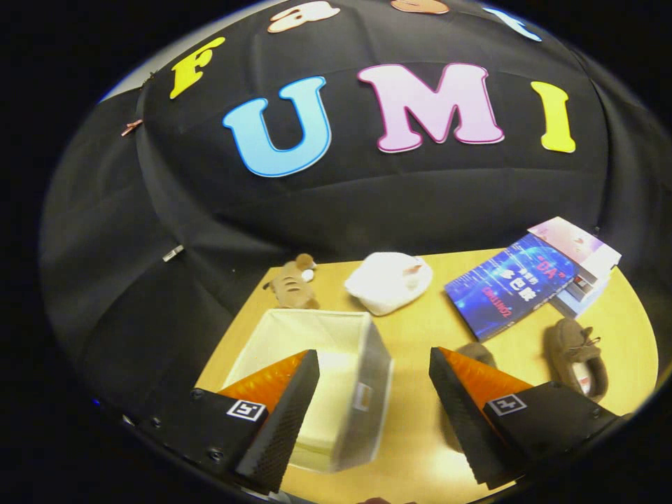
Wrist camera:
dist the wooden table at column 425, row 329 to pixel column 232, row 150 (mm)? Answer in JSON.
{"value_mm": 807}

What's the depth of the blue book at column 510, row 283 in this frame (mm)? Answer in JSON.
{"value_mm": 361}

How far is pixel column 499, row 204 located from the small brown plush toy at column 290, row 282 (mm)? Answer in JSON.
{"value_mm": 671}

